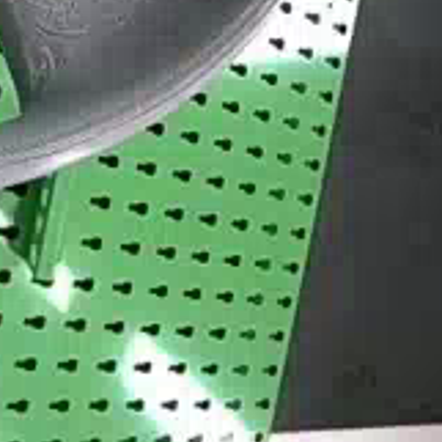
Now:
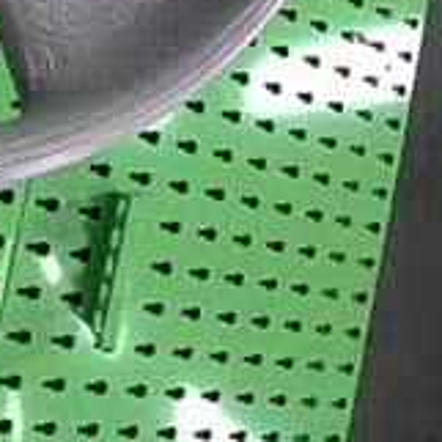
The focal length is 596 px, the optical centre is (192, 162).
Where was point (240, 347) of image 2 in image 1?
[179, 281]
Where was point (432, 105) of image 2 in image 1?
[371, 46]
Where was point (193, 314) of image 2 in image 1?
[132, 249]
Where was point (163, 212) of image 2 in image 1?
hidden
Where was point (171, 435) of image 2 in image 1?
[111, 368]
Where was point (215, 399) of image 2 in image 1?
[155, 333]
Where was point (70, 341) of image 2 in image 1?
[6, 276]
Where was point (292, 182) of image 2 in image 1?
[232, 118]
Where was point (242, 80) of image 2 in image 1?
hidden
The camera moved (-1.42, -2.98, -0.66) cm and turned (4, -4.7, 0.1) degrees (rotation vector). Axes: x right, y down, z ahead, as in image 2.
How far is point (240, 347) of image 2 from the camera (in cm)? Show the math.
Same point in image 1: (179, 281)
Lens distortion: small
Without the rotation = (179, 281) rotated by (-4, 4.7, -0.1) degrees = (228, 325)
Shift in y = 325 - 347 = -22 px
Pixels from centre = 325 - 162 = 163 px
Depth = (focal length · move down - pixels from centre · move ahead) / shift = (596 · (-2.98) - 163 · (-0.66)) / (-22) = (-1776.08 - (-107.58)) / (-22) = -1668.5 / (-22) = 75.8 cm
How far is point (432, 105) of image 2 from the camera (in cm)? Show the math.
Same point in image 1: (371, 46)
Lens distortion: small
Without the rotation = (371, 46) rotated by (-4, 4.7, -0.1) degrees = (423, 86)
Shift in y = 86 - 105 = -19 px
Pixels from centre = 86 - 162 = -76 px
Depth = (focal length · move down - pixels from centre · move ahead) / shift = (596 · (-2.98) - (-76) · (-0.66)) / (-19) = (-1776.08 - 50.16) / (-19) = -1826.24 / (-19) = 96.1 cm
